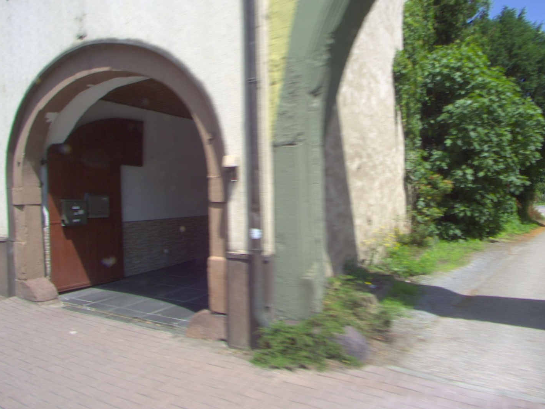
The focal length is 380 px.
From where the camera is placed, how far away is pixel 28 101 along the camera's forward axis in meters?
5.62

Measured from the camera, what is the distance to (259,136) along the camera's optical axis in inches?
134

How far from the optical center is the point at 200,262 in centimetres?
857

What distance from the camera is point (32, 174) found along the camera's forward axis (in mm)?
6013

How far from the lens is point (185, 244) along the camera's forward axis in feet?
28.5

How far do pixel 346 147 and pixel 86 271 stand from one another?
478 cm

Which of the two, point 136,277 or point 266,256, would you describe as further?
point 136,277

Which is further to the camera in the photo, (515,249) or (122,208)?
(515,249)

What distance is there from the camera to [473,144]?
29.0ft

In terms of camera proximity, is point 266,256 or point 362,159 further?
point 362,159

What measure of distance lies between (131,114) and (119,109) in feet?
0.84

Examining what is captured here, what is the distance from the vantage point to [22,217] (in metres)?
5.93

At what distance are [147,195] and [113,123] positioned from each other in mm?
1507

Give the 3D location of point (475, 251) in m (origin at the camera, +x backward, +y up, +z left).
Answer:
(-8.01, -1.00, -4.45)

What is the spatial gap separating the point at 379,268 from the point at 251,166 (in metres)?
3.40

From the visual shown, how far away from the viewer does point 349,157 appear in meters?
5.20

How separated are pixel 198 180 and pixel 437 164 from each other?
573 centimetres

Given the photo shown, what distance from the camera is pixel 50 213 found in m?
6.16

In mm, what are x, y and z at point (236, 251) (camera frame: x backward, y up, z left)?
(-3640, -430, 337)

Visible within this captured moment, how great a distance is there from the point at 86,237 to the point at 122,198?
106 cm

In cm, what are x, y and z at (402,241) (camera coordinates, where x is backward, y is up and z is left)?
(-766, -73, -269)

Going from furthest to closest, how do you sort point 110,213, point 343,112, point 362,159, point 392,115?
1. point 392,115
2. point 110,213
3. point 362,159
4. point 343,112

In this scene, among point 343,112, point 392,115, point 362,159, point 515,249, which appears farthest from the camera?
point 515,249
